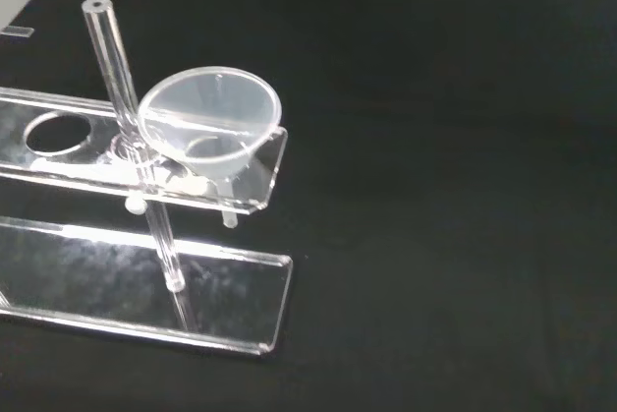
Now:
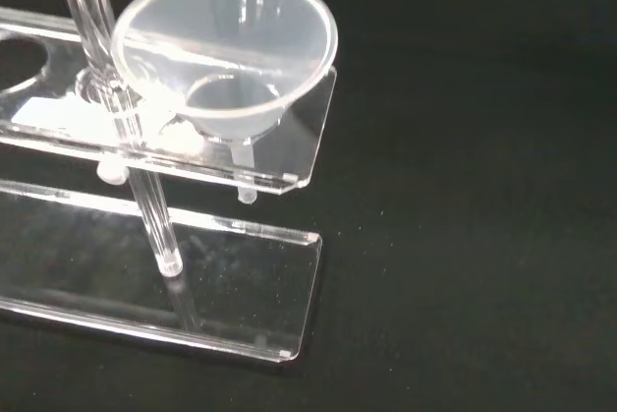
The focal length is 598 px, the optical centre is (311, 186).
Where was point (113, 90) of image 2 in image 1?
[136, 149]
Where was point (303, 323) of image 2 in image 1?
[278, 324]
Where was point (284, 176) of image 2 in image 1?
[250, 201]
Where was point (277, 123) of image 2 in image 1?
[246, 166]
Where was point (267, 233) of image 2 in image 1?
[250, 257]
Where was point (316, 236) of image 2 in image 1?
[288, 258]
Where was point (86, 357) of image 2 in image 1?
[112, 353]
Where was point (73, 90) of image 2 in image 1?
[109, 150]
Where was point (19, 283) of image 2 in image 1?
[59, 300]
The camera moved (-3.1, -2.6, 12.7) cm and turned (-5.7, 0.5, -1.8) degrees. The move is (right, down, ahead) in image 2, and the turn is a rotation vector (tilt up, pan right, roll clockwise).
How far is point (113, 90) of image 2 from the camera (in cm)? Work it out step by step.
Match in image 1: (136, 149)
Lens distortion: small
With the camera's turn undone = (136, 149) rotated by (5.7, -0.5, 1.8) degrees = (130, 83)
Parallax in x = 130 − 113 = 17 px
Pixels from centre = 130 − 311 = -181 px
Depth = (focal length × move right − pixels from centre × move ahead) / parallax = (598 × (-3.1) − (-181) × 12.7) / 17 = (-1853.8 − (-2298.7)) / 17 = 444.9 / 17 = 26.2 cm
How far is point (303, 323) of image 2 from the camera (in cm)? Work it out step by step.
Match in image 1: (278, 324)
Lens distortion: small
With the camera's turn undone = (278, 324) rotated by (5.7, -0.5, 1.8) degrees = (270, 261)
Parallax in y = 261 − 323 = -62 px
Pixels from centre = 261 − 186 = 75 px
Depth = (focal length × move down − pixels from centre × move ahead) / parallax = (598 × (-2.6) − 75 × 12.7) / (-62) = (-1554.8 − 952.5) / (-62) = -2507.3 / (-62) = 40.4 cm
